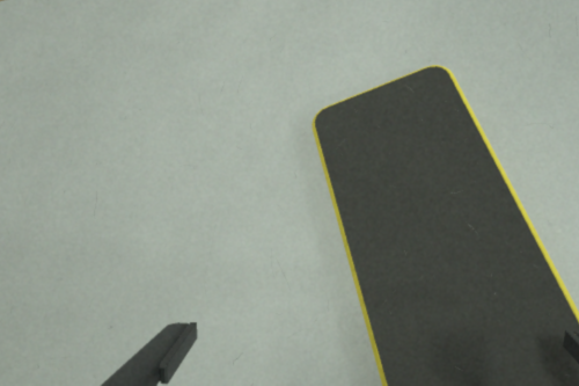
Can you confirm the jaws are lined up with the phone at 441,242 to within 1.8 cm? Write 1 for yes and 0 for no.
0
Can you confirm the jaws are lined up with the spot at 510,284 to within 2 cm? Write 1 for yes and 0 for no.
0
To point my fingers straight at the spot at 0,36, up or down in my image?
up
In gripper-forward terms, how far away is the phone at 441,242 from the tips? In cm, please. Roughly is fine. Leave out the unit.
4
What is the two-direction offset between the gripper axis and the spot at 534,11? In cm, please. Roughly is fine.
8 right and 11 up
